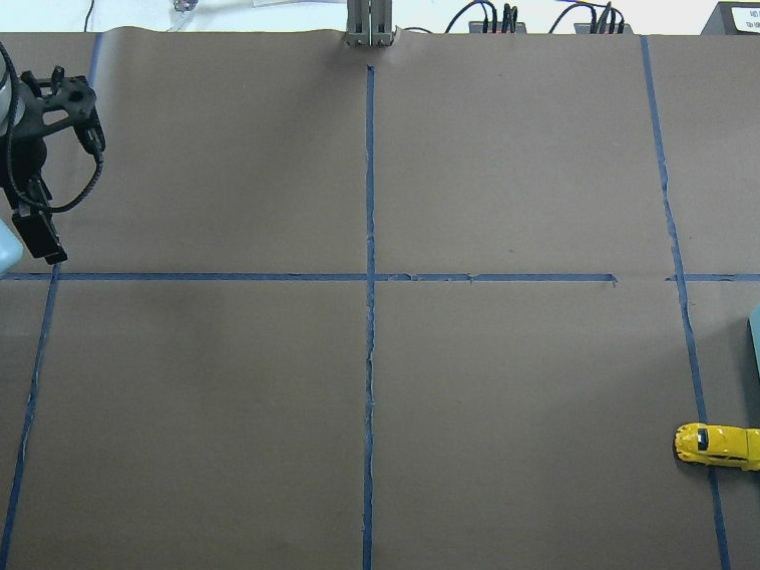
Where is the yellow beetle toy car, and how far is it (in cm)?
(705, 444), 79.1 cm
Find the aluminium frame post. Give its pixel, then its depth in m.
(368, 22), 0.990 m
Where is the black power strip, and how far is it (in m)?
(614, 22), 1.128 m
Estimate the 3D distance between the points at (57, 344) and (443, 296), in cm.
48.0
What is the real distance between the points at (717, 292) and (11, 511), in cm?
88.9
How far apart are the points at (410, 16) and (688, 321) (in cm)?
71.0
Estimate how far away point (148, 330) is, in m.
0.866
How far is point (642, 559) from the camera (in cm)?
78.0
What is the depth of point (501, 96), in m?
0.998
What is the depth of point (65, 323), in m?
0.867
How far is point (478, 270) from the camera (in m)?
0.901
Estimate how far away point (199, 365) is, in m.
0.855
